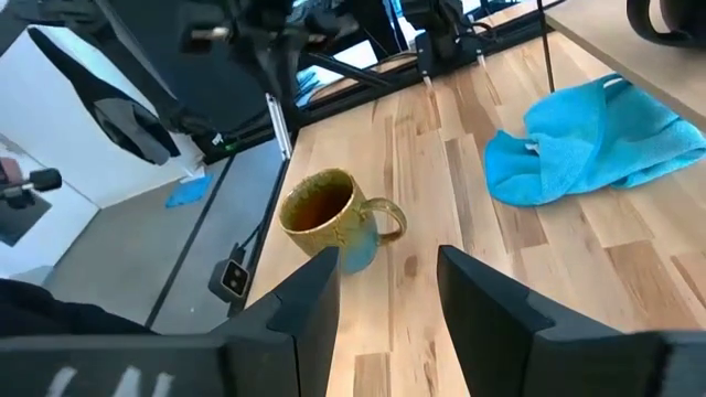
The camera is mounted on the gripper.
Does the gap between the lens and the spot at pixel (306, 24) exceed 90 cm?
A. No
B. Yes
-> A. No
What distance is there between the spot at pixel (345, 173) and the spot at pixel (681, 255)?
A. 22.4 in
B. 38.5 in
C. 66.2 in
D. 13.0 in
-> D. 13.0 in
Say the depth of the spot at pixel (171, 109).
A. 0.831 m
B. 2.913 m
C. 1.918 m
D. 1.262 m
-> A. 0.831 m
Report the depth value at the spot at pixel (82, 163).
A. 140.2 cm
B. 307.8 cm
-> B. 307.8 cm
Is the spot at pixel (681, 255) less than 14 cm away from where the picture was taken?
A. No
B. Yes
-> A. No
